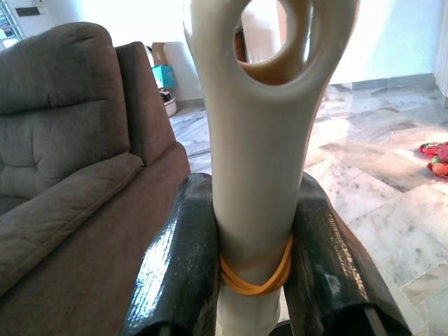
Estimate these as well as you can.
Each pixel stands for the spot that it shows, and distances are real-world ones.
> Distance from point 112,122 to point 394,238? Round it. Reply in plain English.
As the crow flies, point 394,238 to point 112,122 is 105 centimetres.
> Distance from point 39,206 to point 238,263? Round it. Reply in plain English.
As the crow flies, point 238,263 to point 39,206 is 86 centimetres.
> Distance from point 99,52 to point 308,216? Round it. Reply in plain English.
As the crow flies, point 308,216 to point 99,52 is 92 centimetres.
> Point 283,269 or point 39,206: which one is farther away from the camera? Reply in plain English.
Between point 283,269 and point 39,206, the greater distance from the camera belongs to point 39,206.
